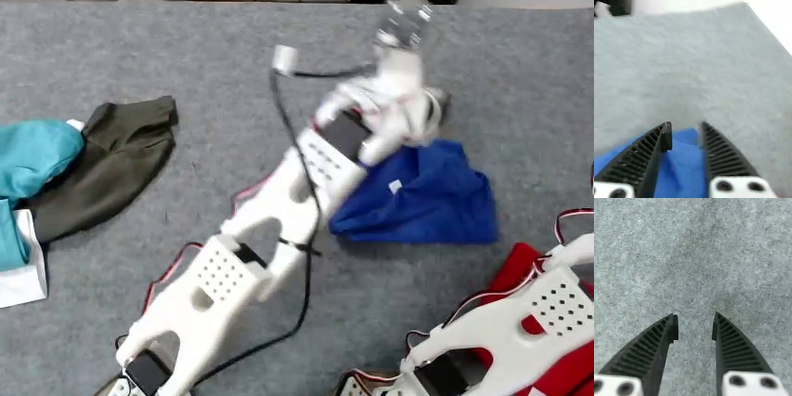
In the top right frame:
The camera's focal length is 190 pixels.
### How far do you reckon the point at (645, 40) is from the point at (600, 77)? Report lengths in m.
0.106 metres

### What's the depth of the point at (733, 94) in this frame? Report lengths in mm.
320 millimetres

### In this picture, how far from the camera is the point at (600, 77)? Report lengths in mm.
270 millimetres

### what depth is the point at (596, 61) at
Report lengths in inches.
11.1 inches

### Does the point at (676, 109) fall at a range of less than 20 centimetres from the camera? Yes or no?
no

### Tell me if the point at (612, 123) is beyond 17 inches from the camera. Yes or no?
no

